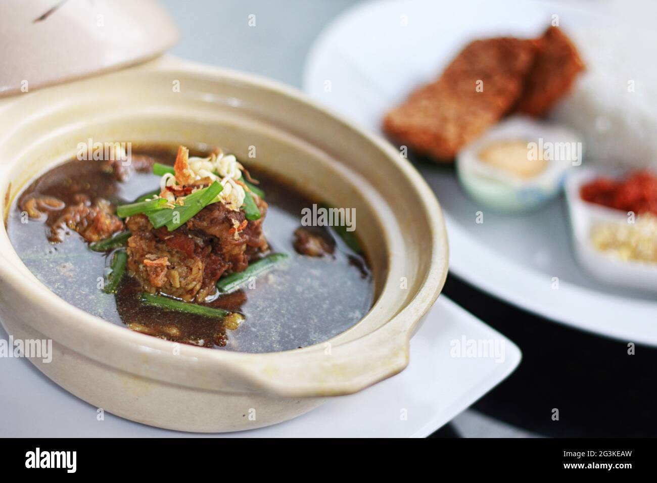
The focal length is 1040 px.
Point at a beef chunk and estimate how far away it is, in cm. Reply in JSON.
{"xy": [194, 250], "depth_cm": 35.0}
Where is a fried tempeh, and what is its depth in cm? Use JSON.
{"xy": [462, 98], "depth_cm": 57.7}
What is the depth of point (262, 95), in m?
0.42
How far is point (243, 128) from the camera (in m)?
0.42
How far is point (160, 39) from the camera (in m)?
0.41
